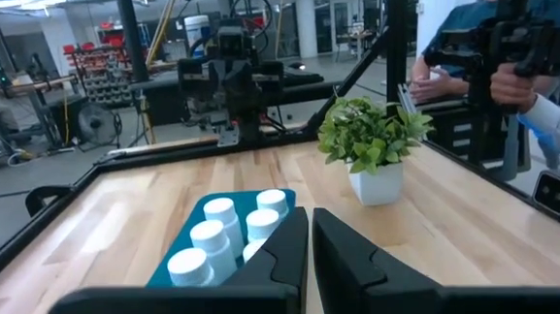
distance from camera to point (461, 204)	38 centimetres
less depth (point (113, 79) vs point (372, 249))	point (372, 249)
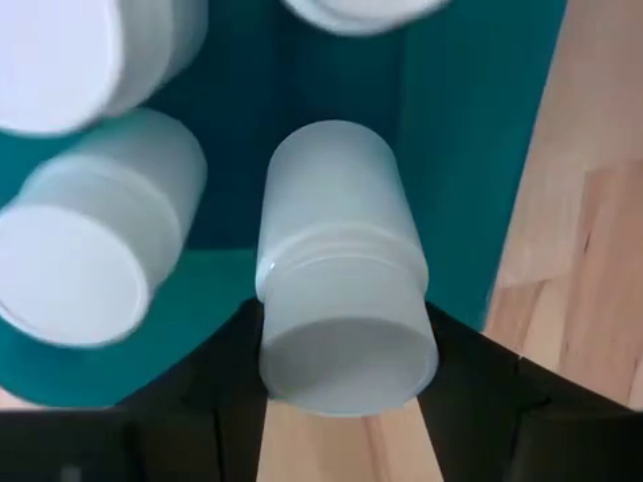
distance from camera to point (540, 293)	19 centimetres
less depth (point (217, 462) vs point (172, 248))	point (217, 462)
